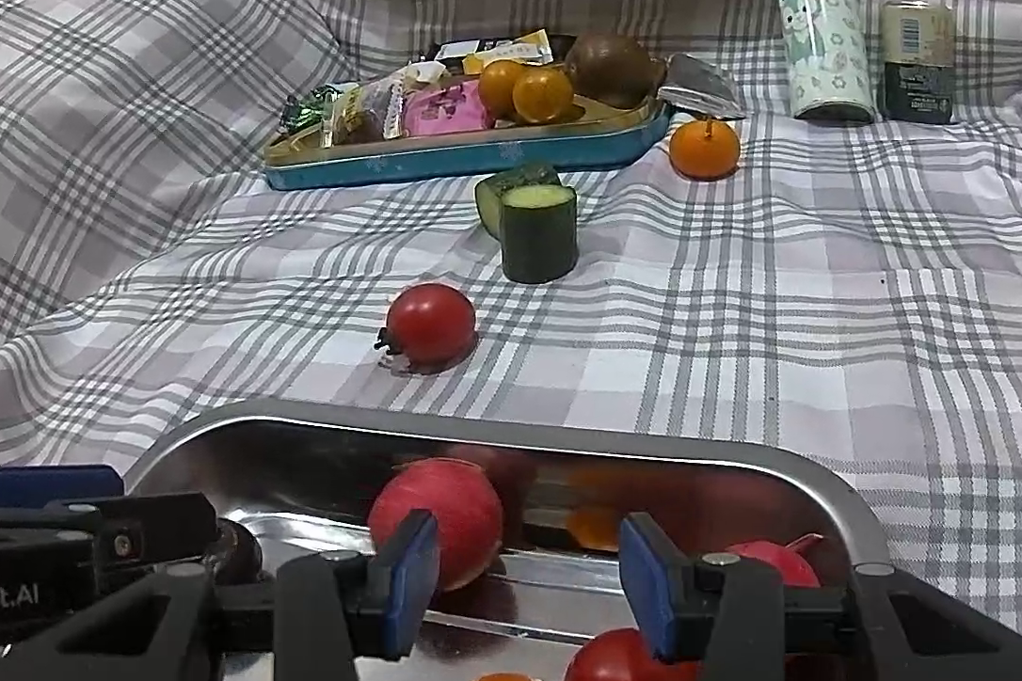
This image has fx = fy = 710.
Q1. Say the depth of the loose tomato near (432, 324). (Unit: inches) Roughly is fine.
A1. 11 in

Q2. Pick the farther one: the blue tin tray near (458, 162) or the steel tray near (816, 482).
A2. the blue tin tray

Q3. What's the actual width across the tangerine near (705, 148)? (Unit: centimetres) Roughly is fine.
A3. 4 cm

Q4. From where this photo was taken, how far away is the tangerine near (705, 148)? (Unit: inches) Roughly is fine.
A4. 15 in

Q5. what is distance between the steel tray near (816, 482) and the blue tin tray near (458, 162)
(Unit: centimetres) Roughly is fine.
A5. 33 cm

